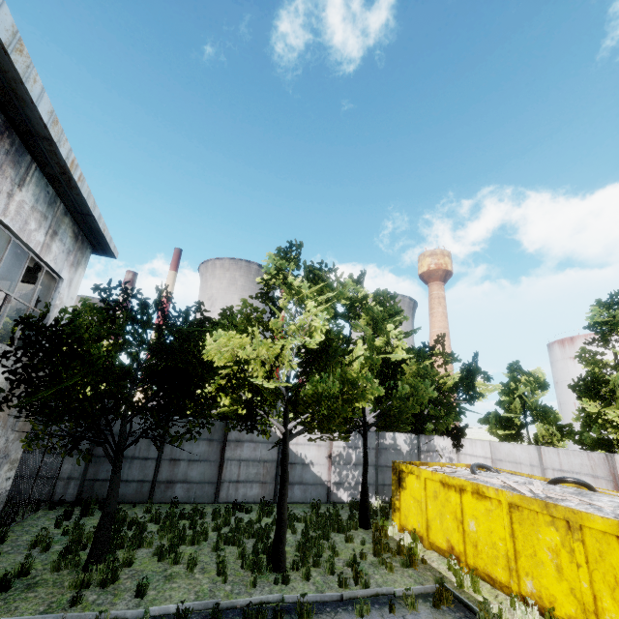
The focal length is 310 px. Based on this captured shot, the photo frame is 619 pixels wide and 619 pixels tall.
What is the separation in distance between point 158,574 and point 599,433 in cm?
2616

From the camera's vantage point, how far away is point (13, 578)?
7.47 metres

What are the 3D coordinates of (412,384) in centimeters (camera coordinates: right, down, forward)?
(502, 365, 1509)

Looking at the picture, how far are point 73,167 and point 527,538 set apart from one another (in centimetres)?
1571

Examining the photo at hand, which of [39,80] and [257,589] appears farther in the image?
[257,589]

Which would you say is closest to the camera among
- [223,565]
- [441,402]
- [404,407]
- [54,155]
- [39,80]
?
[39,80]

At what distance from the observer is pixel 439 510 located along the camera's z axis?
1105 cm

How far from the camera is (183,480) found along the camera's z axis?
1471 centimetres

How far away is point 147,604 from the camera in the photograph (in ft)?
22.7

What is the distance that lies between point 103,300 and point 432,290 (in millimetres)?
69777

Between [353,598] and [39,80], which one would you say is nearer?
[39,80]

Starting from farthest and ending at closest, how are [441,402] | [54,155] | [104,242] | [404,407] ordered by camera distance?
[441,402]
[404,407]
[104,242]
[54,155]

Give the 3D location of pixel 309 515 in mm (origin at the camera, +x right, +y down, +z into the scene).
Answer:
(-20, 8746, 13109)

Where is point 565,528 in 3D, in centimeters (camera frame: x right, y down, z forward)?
(607, 520, 734)

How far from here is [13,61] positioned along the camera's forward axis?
5.84 metres

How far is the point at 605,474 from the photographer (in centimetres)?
1245

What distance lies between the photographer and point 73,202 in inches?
381

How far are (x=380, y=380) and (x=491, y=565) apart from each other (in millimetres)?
6454

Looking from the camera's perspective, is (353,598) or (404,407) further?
(404,407)

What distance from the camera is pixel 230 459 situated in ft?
51.2

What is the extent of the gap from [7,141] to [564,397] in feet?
185

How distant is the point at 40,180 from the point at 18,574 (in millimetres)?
9940

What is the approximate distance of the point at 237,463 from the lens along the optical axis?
51.4 ft
